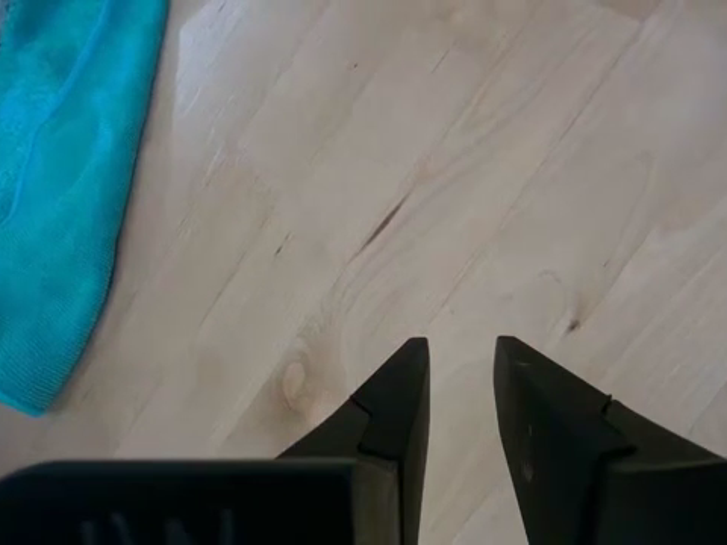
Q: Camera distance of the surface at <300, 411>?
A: 8.3 inches
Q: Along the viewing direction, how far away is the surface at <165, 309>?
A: 10.0 inches
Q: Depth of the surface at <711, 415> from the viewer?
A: 5.9 inches
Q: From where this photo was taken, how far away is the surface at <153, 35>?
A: 11.6 inches
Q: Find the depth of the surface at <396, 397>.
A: 2.9 inches
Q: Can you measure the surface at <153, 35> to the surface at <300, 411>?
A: 9.1 inches
